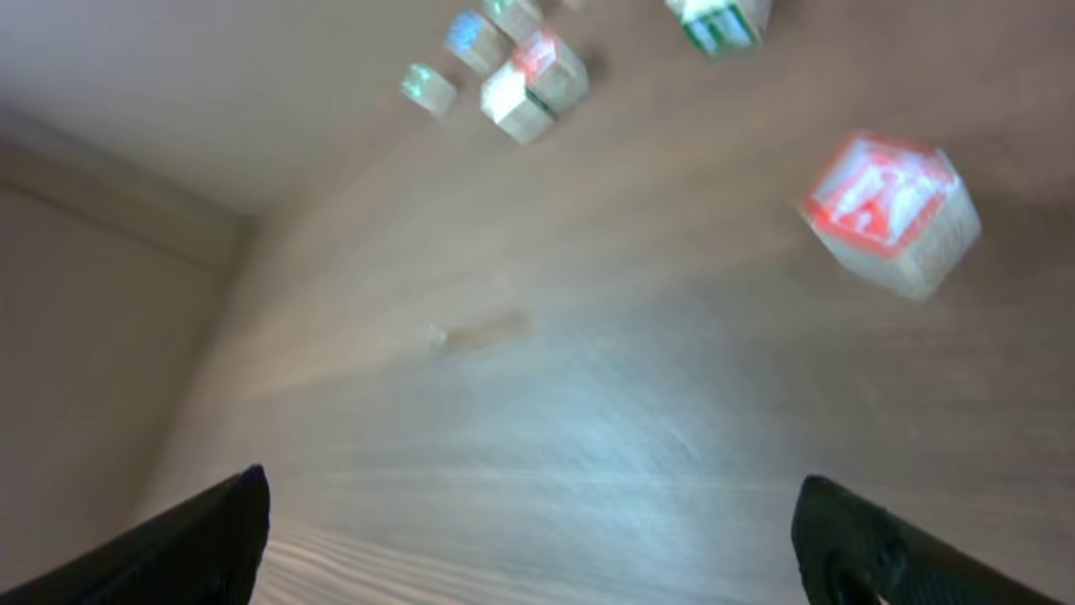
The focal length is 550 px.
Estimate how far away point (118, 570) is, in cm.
6.2
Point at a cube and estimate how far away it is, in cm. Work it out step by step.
Pixel: (891, 212)
Opposite edges: (833, 162), (959, 260)
Apparent size = √((959 − 833)² + (260 − 162)²) = 160 px
Physical size ≈ 4.8 cm
Distance from the camera = focal length × physical size / apparent size = 550 × 4.8 / 160 = 16.5 cm
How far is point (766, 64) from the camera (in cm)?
25.1
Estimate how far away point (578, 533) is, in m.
0.225
